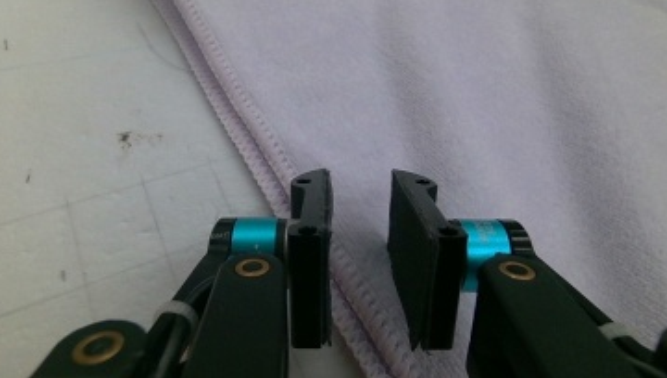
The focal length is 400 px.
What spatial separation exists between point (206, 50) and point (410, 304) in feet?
0.39

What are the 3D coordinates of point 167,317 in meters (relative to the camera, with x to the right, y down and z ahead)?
(-0.026, 0.020, 0.062)

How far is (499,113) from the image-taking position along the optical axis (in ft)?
0.54

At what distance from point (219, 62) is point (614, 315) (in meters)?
0.15

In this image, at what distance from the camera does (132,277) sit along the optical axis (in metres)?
0.10

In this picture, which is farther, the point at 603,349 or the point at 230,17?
the point at 230,17

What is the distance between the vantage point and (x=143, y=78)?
5.29 inches

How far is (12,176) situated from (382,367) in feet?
0.36

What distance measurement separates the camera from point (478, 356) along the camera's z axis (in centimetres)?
7.2

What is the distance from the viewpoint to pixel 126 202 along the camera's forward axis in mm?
109

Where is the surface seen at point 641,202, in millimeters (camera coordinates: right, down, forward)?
(115, 5, 153)

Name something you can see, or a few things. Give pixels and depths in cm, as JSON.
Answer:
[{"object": "hem", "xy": [234, 121], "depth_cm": 13.3}]

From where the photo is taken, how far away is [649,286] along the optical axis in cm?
12.3

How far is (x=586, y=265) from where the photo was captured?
11.8 centimetres

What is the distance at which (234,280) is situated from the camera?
0.217 ft

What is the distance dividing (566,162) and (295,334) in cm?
12.8

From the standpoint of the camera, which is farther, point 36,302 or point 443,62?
point 443,62

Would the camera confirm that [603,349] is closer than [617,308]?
Yes
